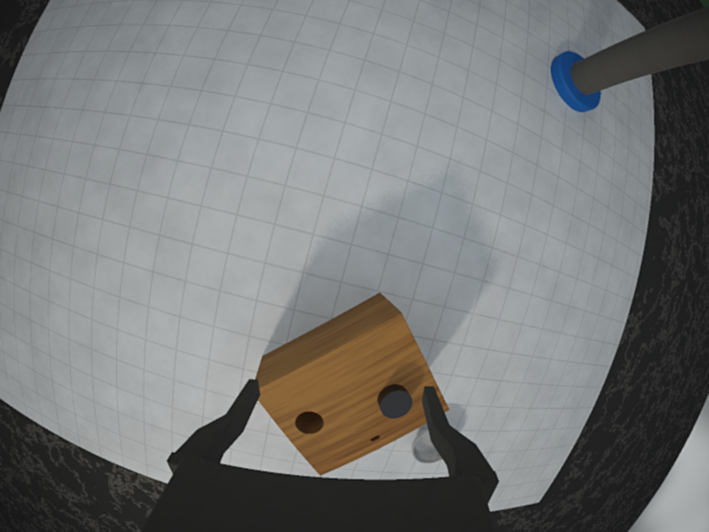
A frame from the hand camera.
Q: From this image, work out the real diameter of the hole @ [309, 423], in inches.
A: approximately 1 in
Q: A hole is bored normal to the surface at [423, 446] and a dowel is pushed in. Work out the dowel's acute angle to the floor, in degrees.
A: approximately 90 degrees
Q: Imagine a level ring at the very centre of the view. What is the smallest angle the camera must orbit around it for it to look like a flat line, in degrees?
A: approximately 79 degrees
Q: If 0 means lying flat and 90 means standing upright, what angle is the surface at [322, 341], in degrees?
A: approximately 90 degrees
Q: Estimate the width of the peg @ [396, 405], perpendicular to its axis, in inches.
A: approximately 1 in
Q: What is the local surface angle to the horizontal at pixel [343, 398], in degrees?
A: approximately 0 degrees
